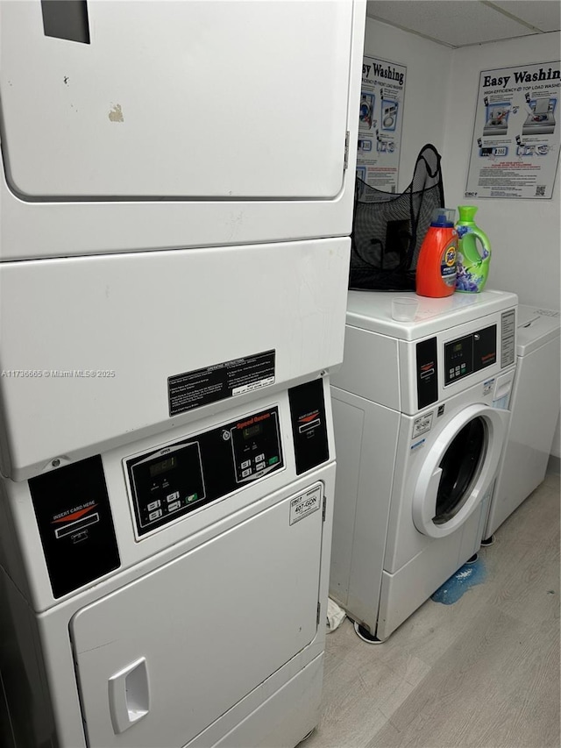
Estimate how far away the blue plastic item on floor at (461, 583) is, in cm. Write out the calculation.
Opposite edges: (434, 601), (483, 562)
Real span ≈ 25.7 cm
Span in pixels = √((483 − 434)² + (601 − 562)²) = 63 px
Focal length ≈ 530 px
Depth = focal length × real span ÷ span in pixels = 530 × 25.7 ÷ 63 = 216.2 cm
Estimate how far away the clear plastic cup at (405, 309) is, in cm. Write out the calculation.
Opposite edges: (391, 309), (417, 309)
Real span ≈ 8.4 cm
Span in pixels = 417 − 391 = 26 px
Depth = focal length × real span ÷ span in pixels = 530 × 8.4 ÷ 26 = 171.2 cm
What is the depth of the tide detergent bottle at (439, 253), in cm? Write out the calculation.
Opposite edges: (439, 209), (436, 298)
Real span ≈ 30.8 cm
Span in pixels = √((439 − 436)² + (298 − 209)²) = 89 px
Depth = focal length × real span ÷ span in pixels = 530 × 30.8 ÷ 89 = 183.4 cm
